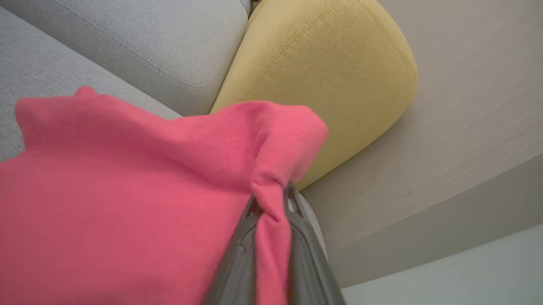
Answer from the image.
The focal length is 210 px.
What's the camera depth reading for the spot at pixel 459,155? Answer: roughly 33.0 cm
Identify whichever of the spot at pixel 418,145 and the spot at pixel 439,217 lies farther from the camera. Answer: the spot at pixel 418,145
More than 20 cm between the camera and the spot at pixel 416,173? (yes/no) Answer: yes
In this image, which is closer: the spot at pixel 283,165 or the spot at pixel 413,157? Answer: the spot at pixel 283,165
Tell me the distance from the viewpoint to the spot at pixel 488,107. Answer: roughly 32.5 cm
